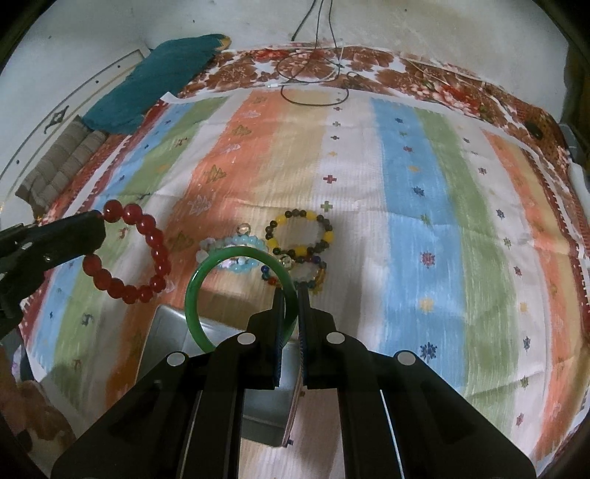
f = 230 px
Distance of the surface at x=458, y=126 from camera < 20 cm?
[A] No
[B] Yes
A
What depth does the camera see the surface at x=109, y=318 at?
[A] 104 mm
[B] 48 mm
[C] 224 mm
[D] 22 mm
C
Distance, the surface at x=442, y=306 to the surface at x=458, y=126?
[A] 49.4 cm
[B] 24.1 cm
A
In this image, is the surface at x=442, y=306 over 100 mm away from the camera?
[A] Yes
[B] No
A
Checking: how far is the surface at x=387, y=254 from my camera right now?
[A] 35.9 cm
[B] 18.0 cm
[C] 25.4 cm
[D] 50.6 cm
C
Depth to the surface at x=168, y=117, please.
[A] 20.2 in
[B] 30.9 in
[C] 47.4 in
A
